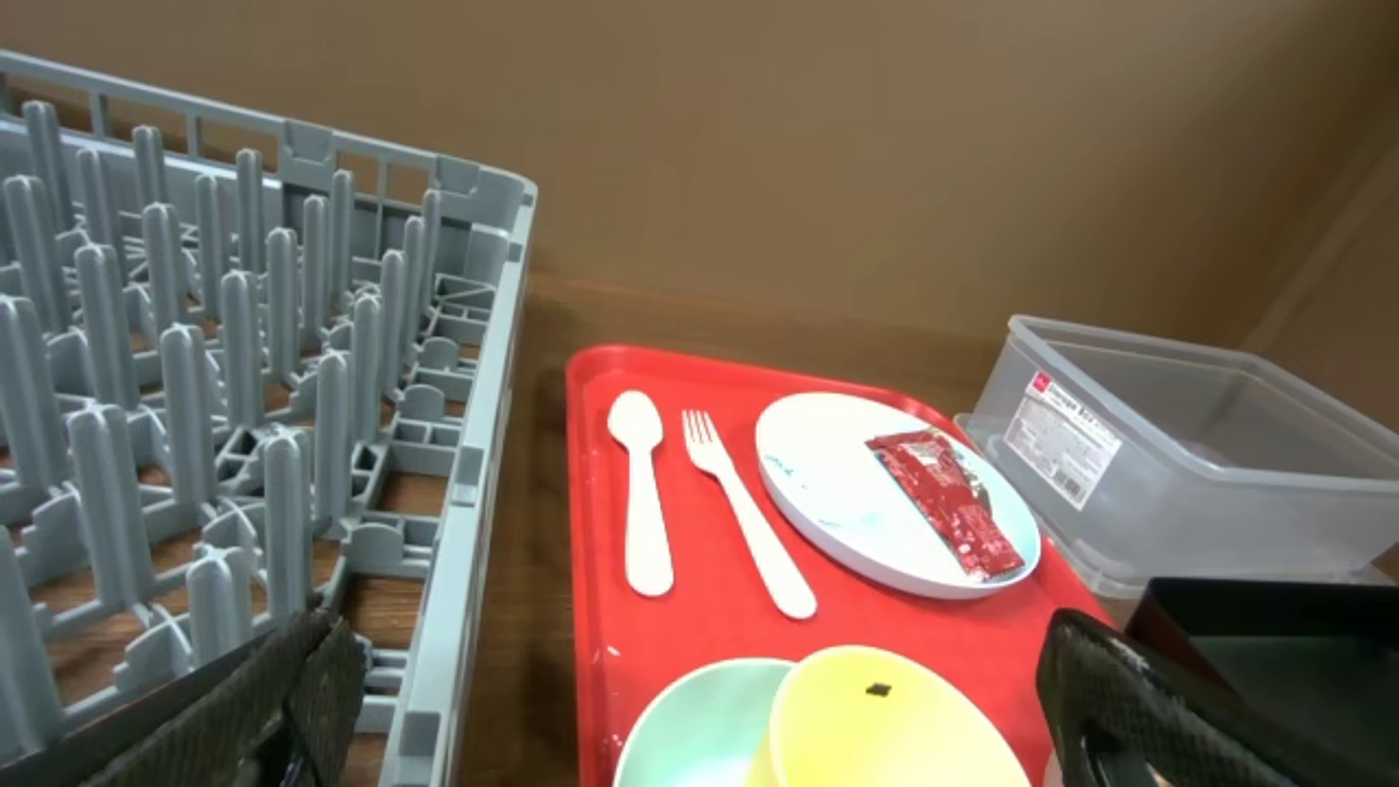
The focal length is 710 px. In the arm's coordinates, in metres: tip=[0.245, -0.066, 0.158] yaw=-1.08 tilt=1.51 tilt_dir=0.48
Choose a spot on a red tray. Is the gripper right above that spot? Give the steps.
Red tray: at (643, 637)
Spot straight below the gripper: below the image
Gap right in the image ≈ 0.023 m
Gap up in the image ≈ 0.147 m
Image right, in the arm's axes = (cos(yaw), sin(yaw)) = (cos(-1.08), sin(-1.08)) = (0.471, -0.882)
Image up, in the arm's axes = (-sin(yaw), cos(yaw)) = (0.882, 0.471)
Move = gap right × image right + gap up × image up = 0.023 × (0.471, -0.882) + 0.147 × (0.882, 0.471) = (0.140, 0.049) m
Goal = tip + move = (0.245, -0.066) + (0.140, 0.049) = (0.385, -0.017) m
Length of the move = √(0.140² + 0.049²) = 0.148 m
Lined up (within 0.02 m)? 0.148 ≥ 0.02, so no
